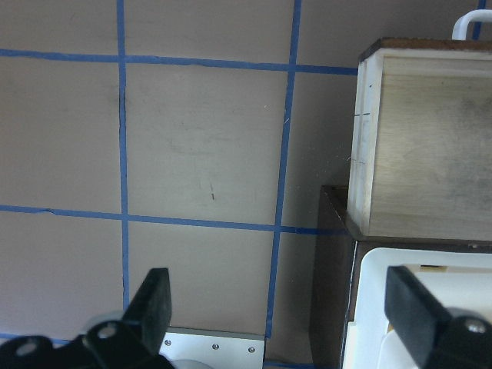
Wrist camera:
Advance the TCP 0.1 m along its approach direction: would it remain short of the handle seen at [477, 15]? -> yes
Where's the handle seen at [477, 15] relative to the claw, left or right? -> I'd say right.
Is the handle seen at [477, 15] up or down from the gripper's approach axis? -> It's up in the gripper's frame.
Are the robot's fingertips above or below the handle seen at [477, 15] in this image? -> The robot's fingertips appear below the handle seen at [477, 15] in the image.
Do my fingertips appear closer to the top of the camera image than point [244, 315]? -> Yes.
